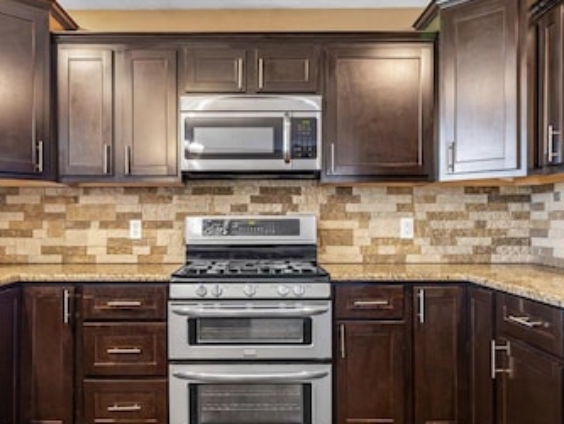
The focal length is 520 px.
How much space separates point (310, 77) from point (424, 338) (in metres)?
1.60

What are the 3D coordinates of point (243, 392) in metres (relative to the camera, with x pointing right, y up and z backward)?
(-0.20, -0.93, -2.65)

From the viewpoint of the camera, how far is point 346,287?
277 cm

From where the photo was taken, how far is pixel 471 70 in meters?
2.96

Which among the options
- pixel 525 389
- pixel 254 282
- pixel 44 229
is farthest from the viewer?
pixel 44 229

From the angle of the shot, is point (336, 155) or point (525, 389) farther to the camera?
point (336, 155)

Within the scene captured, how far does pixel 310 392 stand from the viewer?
8.73 feet

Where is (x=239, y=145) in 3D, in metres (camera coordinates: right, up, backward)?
(-0.25, 0.38, -3.05)

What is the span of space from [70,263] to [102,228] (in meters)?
0.30

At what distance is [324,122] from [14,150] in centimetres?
175

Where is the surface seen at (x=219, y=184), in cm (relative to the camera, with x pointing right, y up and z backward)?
(-41, 18, -337)

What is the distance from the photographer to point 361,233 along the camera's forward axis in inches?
135

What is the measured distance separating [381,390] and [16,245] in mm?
2410

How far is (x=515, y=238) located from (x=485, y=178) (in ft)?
2.54

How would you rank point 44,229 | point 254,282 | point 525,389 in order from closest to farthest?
1. point 525,389
2. point 254,282
3. point 44,229

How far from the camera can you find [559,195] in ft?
10.4

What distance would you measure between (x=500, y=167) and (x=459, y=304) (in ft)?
2.45

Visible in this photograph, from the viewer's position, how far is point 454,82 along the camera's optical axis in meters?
3.03

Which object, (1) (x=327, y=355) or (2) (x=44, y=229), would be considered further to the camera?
(2) (x=44, y=229)

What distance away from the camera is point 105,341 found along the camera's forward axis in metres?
2.67

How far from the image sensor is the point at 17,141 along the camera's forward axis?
2.80m

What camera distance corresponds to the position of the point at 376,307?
9.11 ft

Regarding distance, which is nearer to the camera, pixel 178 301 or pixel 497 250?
pixel 178 301
